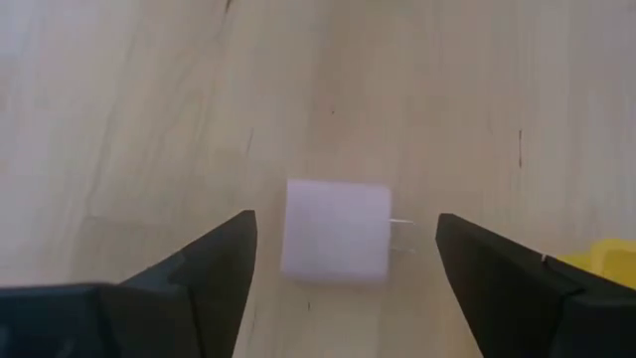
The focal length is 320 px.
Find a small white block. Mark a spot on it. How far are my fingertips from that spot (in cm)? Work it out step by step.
Where the fingertips would meet: pixel (348, 233), depth ≈ 10.9 cm
Small white block: pixel (336, 239), depth ≈ 13.1 cm
Ahead = object depth - fingertip depth = 13.1 - 10.9 = 2.2 cm
Right of the fingertips ≈ -0.3 cm
Down from the fingertips ≈ 0.6 cm
Straight-line distance = sqrt(ahead^2 + right^2 + down^2) = sqrt(2.2^2 + (-0.3)^2 + 0.6^2) = 2.3 cm
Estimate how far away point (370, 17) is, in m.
0.177
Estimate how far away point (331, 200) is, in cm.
13.3
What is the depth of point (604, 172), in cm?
18.0
